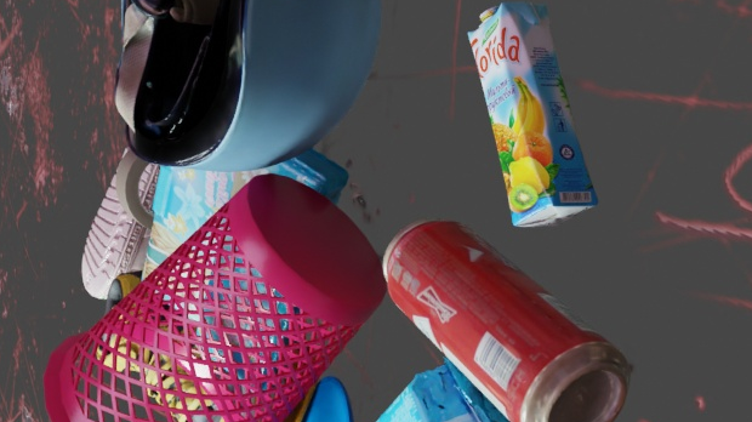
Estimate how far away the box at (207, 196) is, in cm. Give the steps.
Edge pixels: (145, 250), (347, 169)
Actual size ≈ 18.5 cm
Size in the image = √((347 - 145)² + (250 - 169)²) = 218 px
Focal length ≈ 1110 px
Distance from the camera = focal length × actual size / size in the image = 1110 × 18.5 / 218 = 94.2 cm
